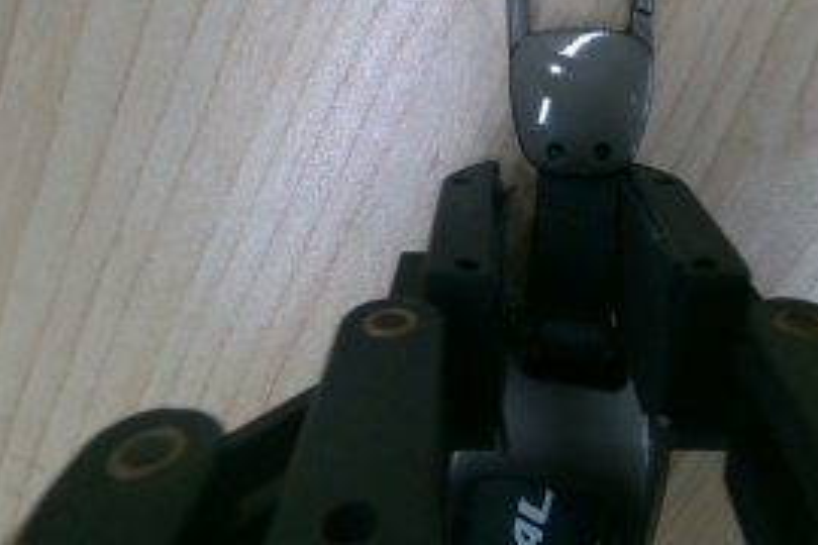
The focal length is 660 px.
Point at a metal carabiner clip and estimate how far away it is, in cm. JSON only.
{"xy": [577, 68], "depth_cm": 8.3}
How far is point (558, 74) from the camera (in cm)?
8.3
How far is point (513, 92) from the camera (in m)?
0.086
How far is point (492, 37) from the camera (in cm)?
10.3
